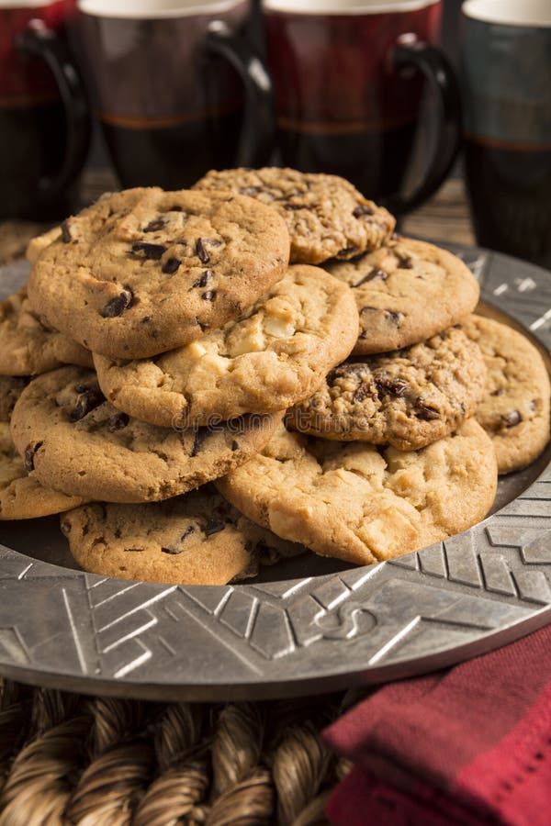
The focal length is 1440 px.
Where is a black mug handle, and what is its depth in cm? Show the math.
Position in the image: (70, 100)
Opposite edges: (42, 21), (72, 183)
Apparent span = √((72 - 42)² + (183 - 21)²) = 165 px
Real span ≈ 7.5 cm
Depth = focal length · real span / apparent span = 1440 · 7.5 / 165 = 65.5 cm
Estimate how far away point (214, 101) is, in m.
0.65
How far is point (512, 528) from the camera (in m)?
0.44
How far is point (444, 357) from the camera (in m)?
0.49
